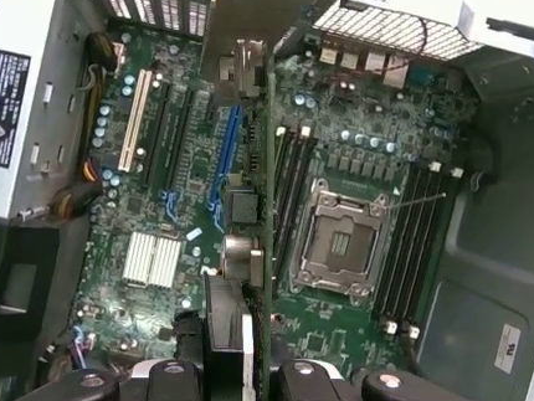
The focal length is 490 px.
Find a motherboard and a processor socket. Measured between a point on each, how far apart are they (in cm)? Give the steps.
Motherboard: pixel (368, 122), depth ≈ 42.4 cm
Processor socket: pixel (340, 240), depth ≈ 42.6 cm
Gap across the image ≈ 10.5 cm
Depth gap = 42.6 - 42.4 = 0.2 cm
Straight-line distance = √(gap across the image² + depth gap²) = √(10.5² + 0.2²) = 10.5 cm
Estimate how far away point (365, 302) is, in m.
0.433
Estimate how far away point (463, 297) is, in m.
0.391
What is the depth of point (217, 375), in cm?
11.7
